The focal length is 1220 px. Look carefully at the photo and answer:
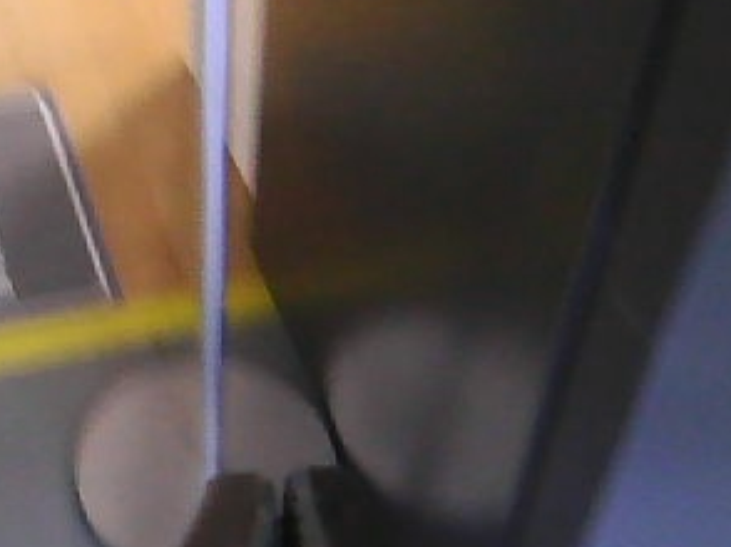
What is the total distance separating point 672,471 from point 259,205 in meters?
0.703

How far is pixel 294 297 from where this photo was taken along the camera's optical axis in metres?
1.350

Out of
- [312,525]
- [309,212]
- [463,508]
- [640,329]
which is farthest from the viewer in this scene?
[309,212]

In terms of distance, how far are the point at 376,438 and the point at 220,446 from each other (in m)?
0.157

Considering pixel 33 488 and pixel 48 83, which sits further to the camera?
pixel 48 83

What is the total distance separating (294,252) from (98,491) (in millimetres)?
323

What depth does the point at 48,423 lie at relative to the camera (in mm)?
1305

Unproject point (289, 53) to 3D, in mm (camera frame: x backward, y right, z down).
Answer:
(-1184, -74, -215)

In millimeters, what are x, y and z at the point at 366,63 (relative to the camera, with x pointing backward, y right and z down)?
(-1002, 1, -173)

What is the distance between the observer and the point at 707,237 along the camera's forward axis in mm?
655

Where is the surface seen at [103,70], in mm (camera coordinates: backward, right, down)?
(-1689, -370, -286)

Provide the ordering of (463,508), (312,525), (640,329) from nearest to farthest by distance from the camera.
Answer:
(312,525) < (640,329) < (463,508)

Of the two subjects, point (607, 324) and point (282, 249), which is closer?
point (607, 324)

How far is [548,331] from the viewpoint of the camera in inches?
31.98

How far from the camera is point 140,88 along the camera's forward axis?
5.475ft

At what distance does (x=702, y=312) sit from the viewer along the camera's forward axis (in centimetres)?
70.0

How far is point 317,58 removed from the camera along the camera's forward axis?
1.110 metres

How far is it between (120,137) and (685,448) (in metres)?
1.012

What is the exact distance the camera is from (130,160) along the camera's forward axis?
158.2cm

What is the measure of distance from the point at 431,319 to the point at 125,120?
0.780m

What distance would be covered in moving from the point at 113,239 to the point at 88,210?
0.208 feet

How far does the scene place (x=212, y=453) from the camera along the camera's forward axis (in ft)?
3.968
